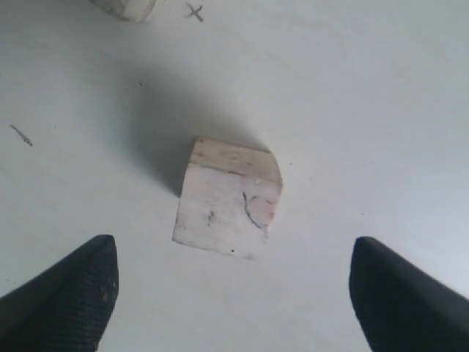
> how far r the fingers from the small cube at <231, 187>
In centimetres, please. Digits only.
3.6
